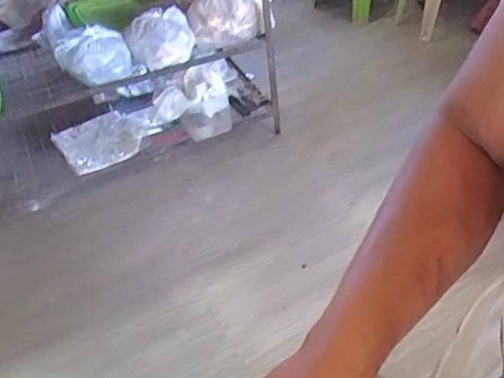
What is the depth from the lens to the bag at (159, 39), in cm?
161.5
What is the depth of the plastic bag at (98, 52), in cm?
154.9
